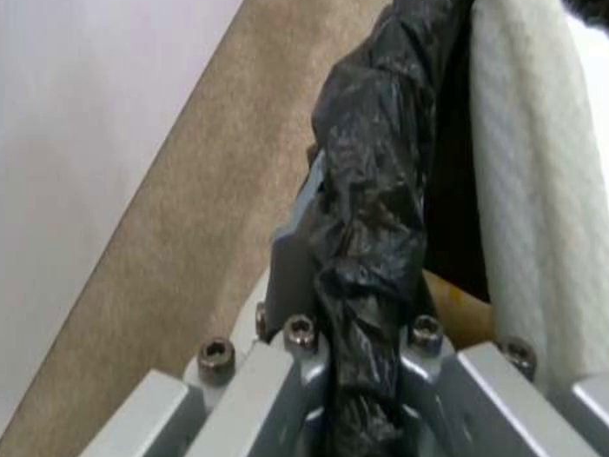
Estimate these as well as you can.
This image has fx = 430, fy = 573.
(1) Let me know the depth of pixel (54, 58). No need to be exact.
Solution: 11 inches
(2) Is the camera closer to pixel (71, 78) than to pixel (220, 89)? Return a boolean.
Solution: True
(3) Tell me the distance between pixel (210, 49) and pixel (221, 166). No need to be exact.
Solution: 6 inches
